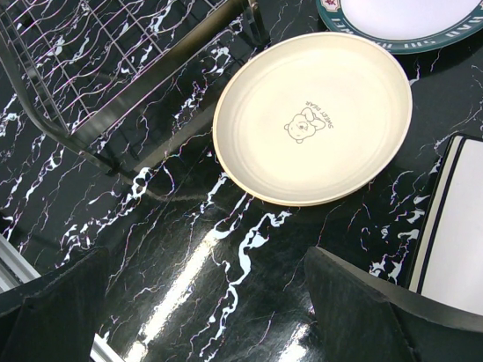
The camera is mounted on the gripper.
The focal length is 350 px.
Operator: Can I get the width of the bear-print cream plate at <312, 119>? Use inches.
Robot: 7.8
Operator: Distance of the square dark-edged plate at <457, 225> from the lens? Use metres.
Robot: 0.293
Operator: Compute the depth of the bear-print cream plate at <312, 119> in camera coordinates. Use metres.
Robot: 0.374
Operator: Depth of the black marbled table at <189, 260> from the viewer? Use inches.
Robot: 15.7
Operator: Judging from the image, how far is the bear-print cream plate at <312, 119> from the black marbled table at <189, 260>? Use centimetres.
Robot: 20.8
